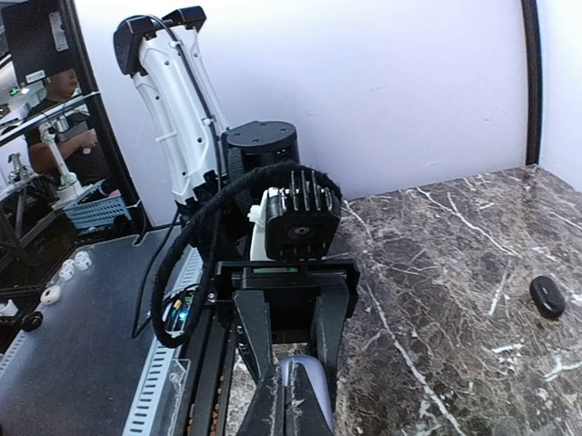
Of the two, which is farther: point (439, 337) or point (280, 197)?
point (439, 337)

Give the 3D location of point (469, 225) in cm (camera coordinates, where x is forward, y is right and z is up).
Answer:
(46.6, 31.9, -1.2)

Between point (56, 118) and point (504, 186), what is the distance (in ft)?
3.66

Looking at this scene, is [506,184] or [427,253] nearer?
[427,253]

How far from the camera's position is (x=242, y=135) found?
24.9cm

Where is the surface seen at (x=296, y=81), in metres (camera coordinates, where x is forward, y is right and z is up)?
(0.575, 0.027, 0.271)

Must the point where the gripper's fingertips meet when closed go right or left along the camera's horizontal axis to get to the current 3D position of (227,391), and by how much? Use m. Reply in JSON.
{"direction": "left", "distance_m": 0.062}

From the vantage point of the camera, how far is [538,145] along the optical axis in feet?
1.95

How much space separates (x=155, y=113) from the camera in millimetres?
365

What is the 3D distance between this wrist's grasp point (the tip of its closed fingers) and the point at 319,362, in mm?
74

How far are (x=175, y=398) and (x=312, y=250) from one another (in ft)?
0.91

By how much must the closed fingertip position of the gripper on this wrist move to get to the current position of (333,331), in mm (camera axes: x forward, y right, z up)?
(81, 30, -15)

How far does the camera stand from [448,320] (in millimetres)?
325

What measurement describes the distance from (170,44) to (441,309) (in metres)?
0.44

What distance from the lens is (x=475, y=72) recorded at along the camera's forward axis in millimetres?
552

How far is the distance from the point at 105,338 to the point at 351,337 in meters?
0.37

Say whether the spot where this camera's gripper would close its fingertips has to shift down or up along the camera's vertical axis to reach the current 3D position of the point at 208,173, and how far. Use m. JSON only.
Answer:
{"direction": "up", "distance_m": 0.097}

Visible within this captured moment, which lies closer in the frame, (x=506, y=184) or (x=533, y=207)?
(x=533, y=207)

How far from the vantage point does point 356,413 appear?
26.0 centimetres

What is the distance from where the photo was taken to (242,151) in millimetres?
228

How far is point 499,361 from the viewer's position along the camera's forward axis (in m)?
0.26

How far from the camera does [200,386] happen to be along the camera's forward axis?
324mm

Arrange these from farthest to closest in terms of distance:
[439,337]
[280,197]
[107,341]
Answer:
1. [107,341]
2. [439,337]
3. [280,197]

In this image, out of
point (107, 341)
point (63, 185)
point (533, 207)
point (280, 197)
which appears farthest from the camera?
point (63, 185)

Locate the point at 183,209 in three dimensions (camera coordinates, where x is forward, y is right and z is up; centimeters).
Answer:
(43.2, -14.2, 1.3)

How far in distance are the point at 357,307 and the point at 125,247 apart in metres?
0.56

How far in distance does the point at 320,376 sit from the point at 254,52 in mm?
573
